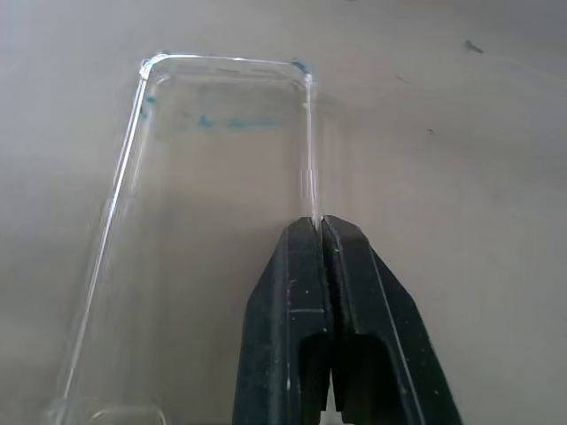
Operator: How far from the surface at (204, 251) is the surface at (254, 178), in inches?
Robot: Approx. 1.1 in
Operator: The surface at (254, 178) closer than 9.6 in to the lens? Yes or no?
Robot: Yes
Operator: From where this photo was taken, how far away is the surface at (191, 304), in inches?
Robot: Approx. 3.5 in
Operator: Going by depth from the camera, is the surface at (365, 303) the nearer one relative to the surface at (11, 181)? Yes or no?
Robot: Yes
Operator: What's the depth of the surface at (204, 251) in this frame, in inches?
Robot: Approx. 3.8 in
